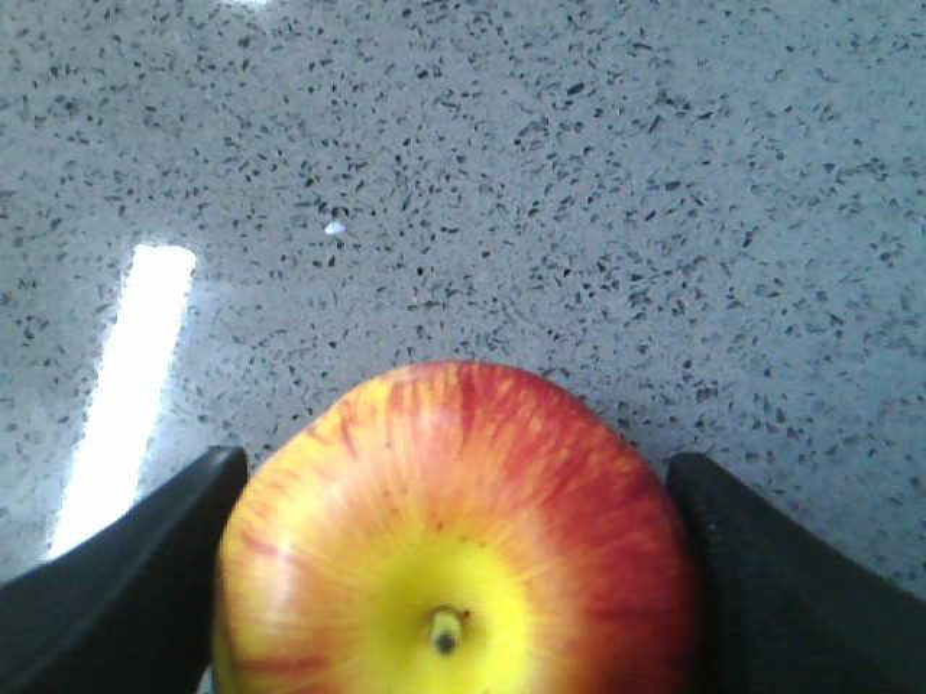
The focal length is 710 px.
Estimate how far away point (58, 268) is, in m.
0.170
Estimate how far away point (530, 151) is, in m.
0.174
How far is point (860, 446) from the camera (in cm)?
15.4
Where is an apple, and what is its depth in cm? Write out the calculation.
Position in the image: (457, 535)
Opposite edges: (227, 527), (682, 527)
Size in the image = 682 − 227 = 455 px
Actual size ≈ 6.0 cm
Depth = focal length × actual size / size in the image = 710 × 6.0 / 455 = 9.4 cm
